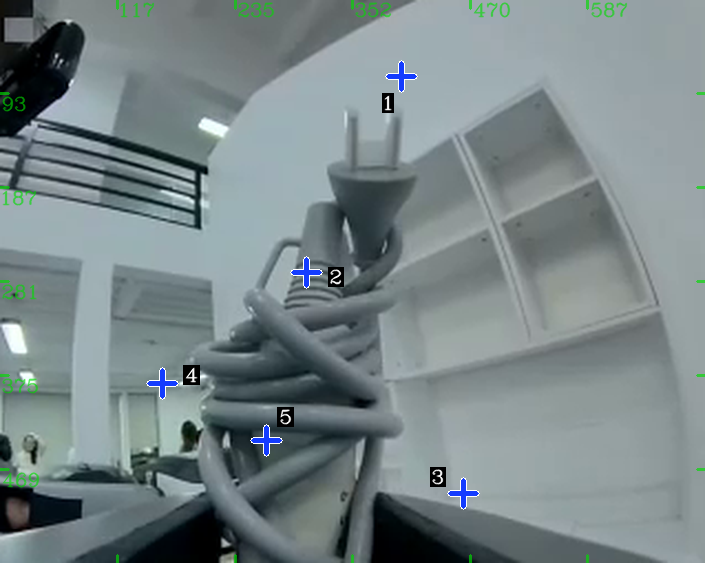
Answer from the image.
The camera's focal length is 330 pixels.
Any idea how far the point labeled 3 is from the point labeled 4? roughly 508.9 centimetres
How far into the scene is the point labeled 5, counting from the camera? Somewhere near 8.6 centimetres.
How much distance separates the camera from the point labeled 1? Looks like 143.7 centimetres.
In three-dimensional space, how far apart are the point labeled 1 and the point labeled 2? It's about 163.8 centimetres.
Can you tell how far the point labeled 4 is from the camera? I'd say 459.9 centimetres.
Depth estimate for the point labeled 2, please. That's 10.8 centimetres.
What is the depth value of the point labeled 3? It's 93.5 centimetres away.
